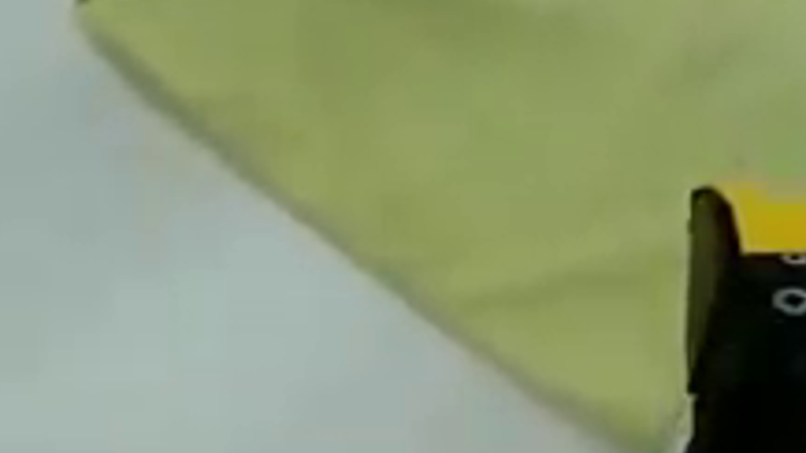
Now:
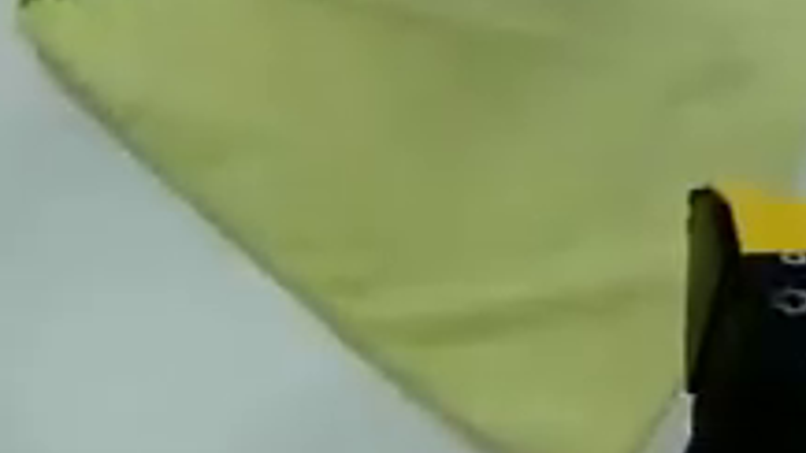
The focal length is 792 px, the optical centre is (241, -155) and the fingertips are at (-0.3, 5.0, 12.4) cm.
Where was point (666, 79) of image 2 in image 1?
[696, 52]
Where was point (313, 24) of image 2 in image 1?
[368, 8]
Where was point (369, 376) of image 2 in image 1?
[442, 347]
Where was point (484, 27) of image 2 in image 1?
[527, 5]
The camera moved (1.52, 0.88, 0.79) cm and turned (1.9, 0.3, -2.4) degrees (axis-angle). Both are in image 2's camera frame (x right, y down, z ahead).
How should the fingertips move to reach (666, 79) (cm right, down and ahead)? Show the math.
Match in image 1: (696, 52)
Lens distortion: too large to triangulate
Depth ≈ 25.4 cm
Right of the camera ≈ 15.8 cm
Down from the camera ≈ 8.7 cm
Offset = (right, down, depth) − fingertips = (15.8, 8.7, 25.4) − (-0.3, 5.0, 12.4) = (16.1, 3.7, 13.0) cm
Between the fingers? no
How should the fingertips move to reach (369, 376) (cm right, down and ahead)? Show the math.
Match in image 1: (442, 347)
Lens distortion: too large to triangulate
Depth ≈ 16.0 cm
Right of the camera ≈ 3.1 cm
Down from the camera ≈ 13.0 cm
Offset = (right, down, depth) − fingertips = (3.1, 13.0, 16.0) − (-0.3, 5.0, 12.4) = (3.4, 8.0, 3.6) cm
Between the fingers? no
